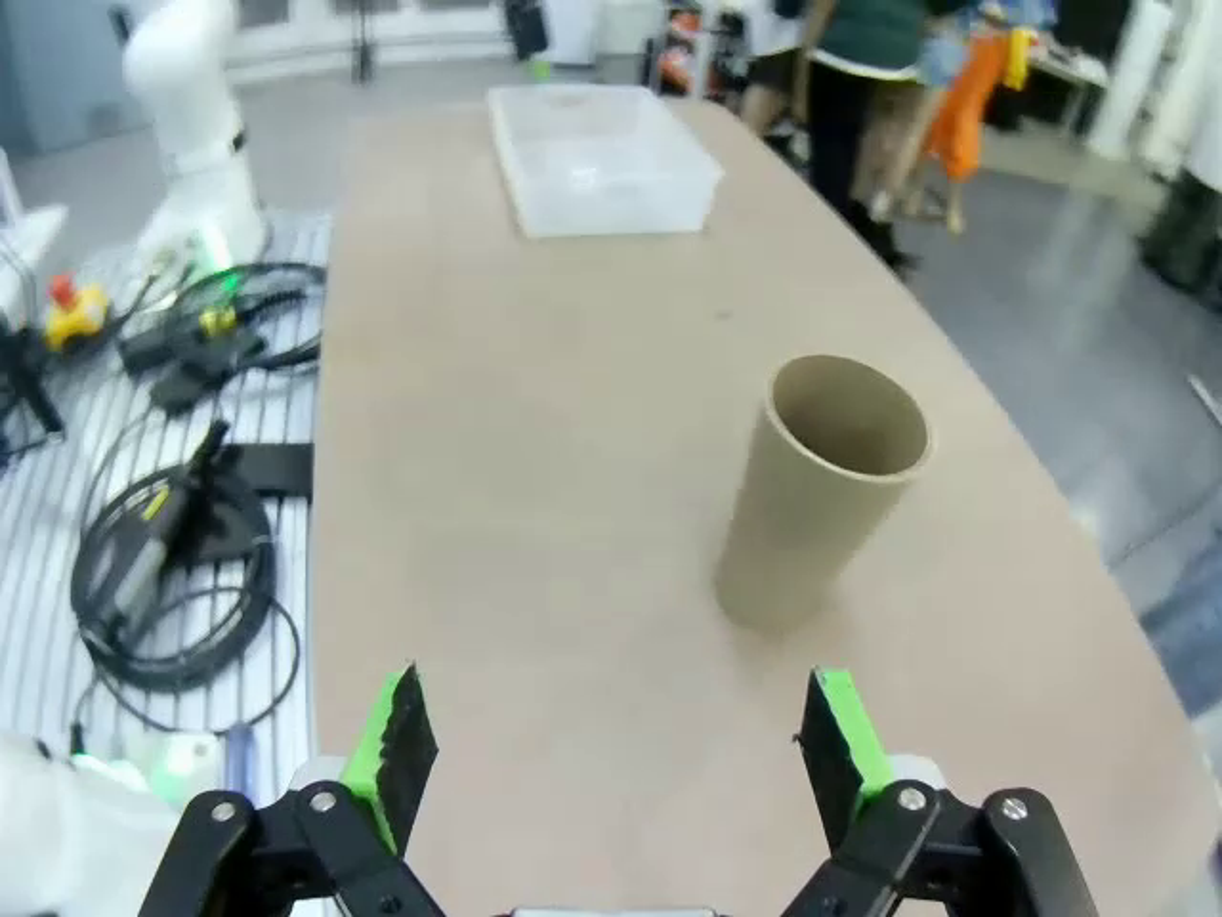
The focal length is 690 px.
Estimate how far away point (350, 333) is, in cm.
55.0
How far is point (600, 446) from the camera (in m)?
0.496
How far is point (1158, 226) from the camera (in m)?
2.711
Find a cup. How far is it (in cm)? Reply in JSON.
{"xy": [821, 493], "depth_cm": 30.1}
